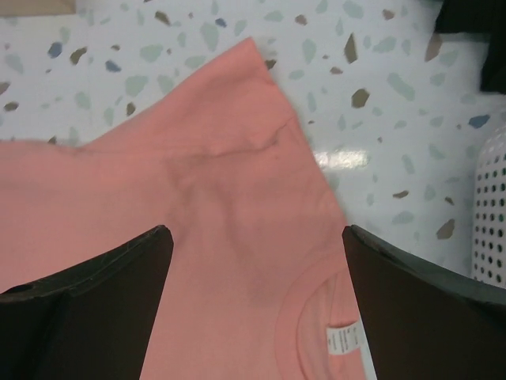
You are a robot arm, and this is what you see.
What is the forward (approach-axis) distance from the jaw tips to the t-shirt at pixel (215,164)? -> The t-shirt: 12.4 cm.
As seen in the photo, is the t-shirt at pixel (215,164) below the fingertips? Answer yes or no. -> No.
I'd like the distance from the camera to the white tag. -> 29.2 cm or so.
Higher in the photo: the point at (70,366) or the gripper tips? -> The gripper tips are higher in the photo.
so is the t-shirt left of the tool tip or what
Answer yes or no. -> Yes.
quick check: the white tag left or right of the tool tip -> Right.
